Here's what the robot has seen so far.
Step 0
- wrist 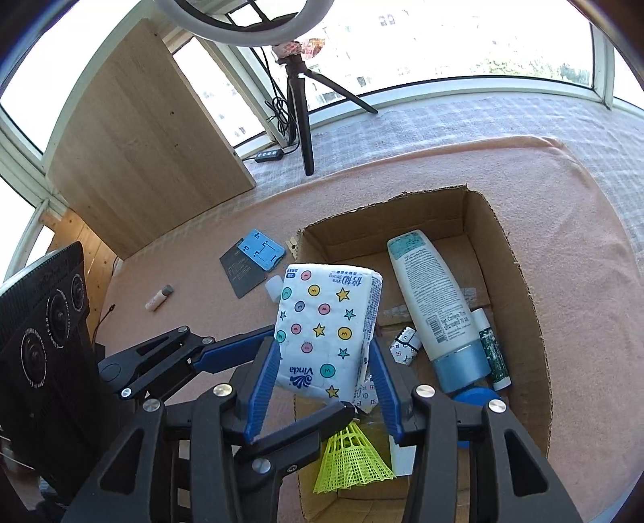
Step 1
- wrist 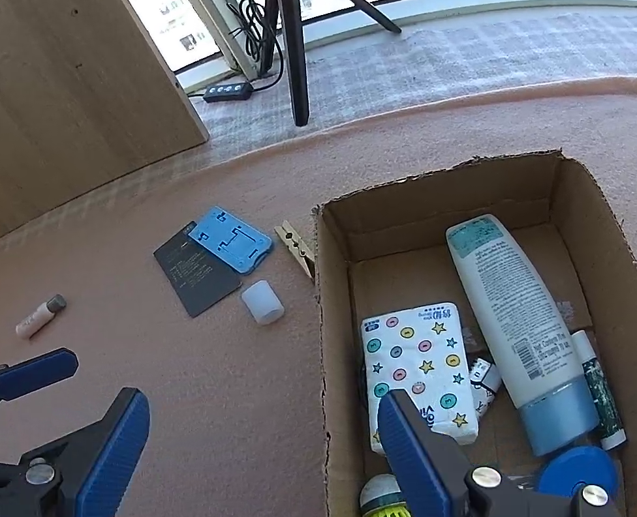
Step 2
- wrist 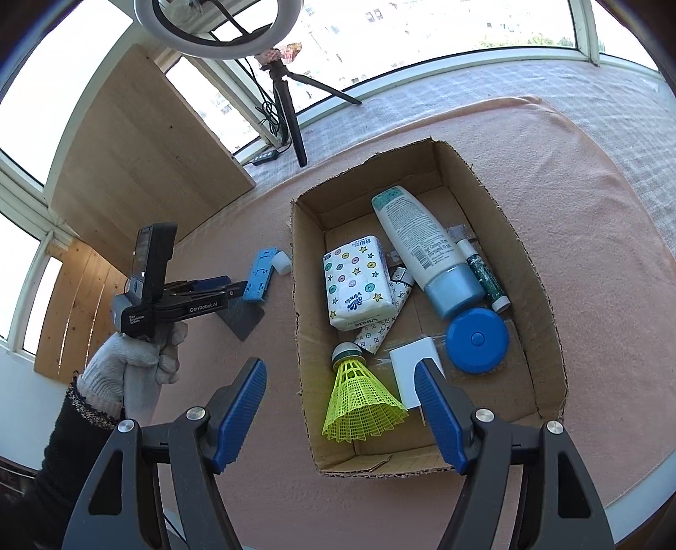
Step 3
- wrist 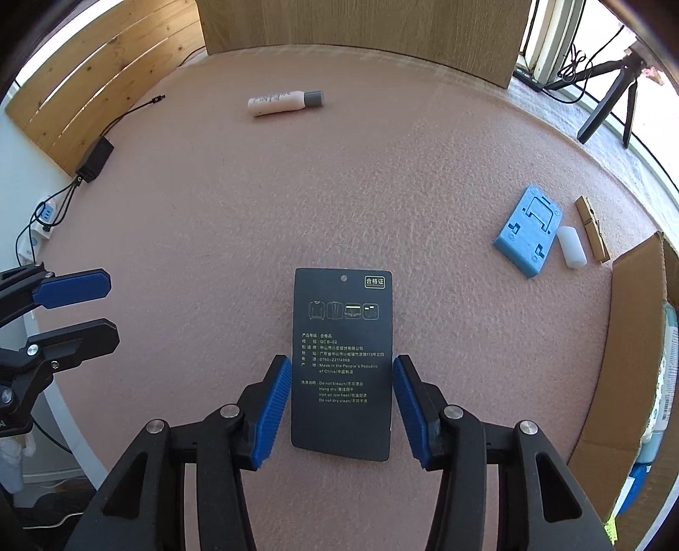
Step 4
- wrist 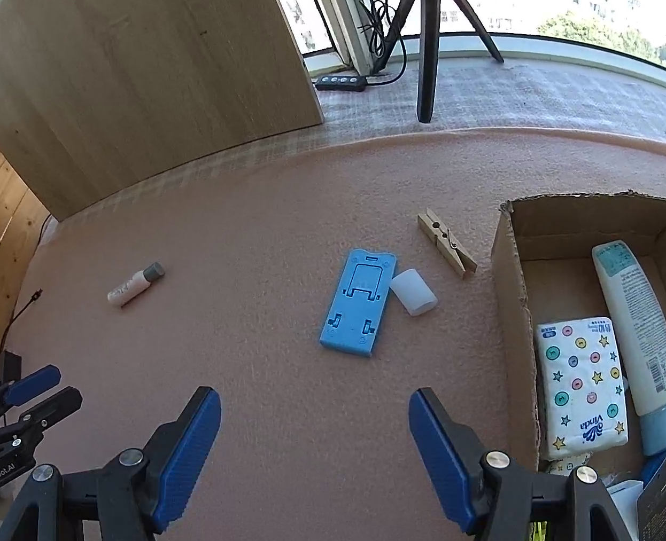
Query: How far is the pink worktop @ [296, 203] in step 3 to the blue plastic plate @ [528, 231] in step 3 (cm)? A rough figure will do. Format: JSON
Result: {"answer_cm": 17}
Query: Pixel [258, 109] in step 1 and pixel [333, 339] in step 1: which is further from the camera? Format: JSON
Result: {"answer": "pixel [258, 109] in step 1"}
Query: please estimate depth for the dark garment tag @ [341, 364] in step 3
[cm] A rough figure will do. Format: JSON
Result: {"answer_cm": 13}
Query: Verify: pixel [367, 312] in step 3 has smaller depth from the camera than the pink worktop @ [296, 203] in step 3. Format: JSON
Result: {"answer": true}
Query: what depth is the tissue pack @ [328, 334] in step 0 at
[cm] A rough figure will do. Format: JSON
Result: {"answer_cm": 12}
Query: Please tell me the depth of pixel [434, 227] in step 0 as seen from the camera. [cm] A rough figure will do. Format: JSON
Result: {"answer_cm": 22}
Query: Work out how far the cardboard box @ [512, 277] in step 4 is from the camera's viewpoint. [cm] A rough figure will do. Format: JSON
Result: {"answer_cm": 15}
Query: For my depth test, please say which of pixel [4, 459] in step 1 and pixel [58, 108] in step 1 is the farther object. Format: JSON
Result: {"answer": "pixel [58, 108] in step 1"}
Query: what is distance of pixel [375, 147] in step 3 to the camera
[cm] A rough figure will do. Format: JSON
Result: {"answer_cm": 18}
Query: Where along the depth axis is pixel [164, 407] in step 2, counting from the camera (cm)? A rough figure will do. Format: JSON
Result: {"answer_cm": 34}
